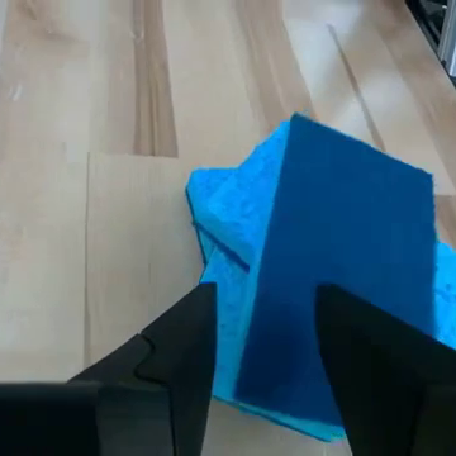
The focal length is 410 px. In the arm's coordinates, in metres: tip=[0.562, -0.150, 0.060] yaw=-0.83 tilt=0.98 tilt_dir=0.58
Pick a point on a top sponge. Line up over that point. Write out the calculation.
Top sponge: pixel (346, 228)
Where the gripper would land: (266, 307)
Offset right in the image ~ 0.028 m
Offset up in the image ~ 0.029 m
Image right, in the arm's axes = (cos(yaw), sin(yaw)) = (cos(-0.83), sin(-0.83)) = (0.675, -0.738)
Image up, in the arm's axes = (-sin(yaw), cos(yaw)) = (0.738, 0.675)
Move = offset right * image right + offset up * image up = 0.028 * (0.675, -0.738) + 0.029 * (0.738, 0.675) = (0.040, -0.001) m
Target = tip + move = (0.562, -0.150) + (0.040, -0.001) = (0.602, -0.151) m
Length of the move = sqrt(0.040**2 + (-0.001)**2) = 0.040 m
Lined up before the move (within 0.02 m)? 0.040 >= 0.02, so no
